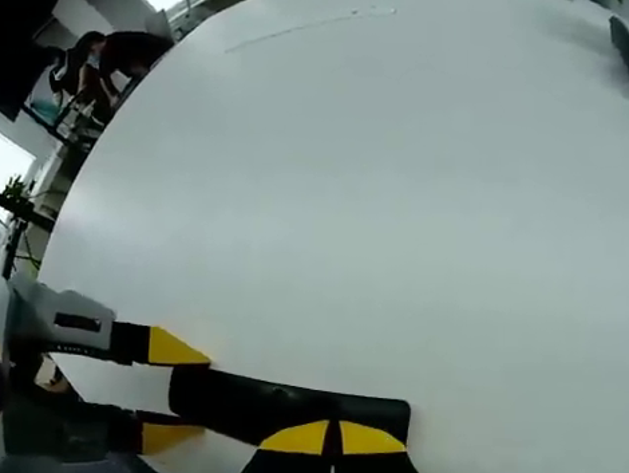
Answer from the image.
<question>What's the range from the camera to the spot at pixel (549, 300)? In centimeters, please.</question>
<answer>Roughly 11.0 centimeters.</answer>
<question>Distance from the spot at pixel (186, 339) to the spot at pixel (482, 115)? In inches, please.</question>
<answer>Roughly 10.9 inches.</answer>
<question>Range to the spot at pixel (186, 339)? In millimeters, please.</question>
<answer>Roughly 182 millimeters.</answer>
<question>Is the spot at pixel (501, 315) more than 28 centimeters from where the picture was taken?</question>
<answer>No.</answer>
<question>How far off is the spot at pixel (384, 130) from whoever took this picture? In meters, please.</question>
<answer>Roughly 0.198 meters.</answer>
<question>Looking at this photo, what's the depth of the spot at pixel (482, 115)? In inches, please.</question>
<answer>Roughly 6.9 inches.</answer>
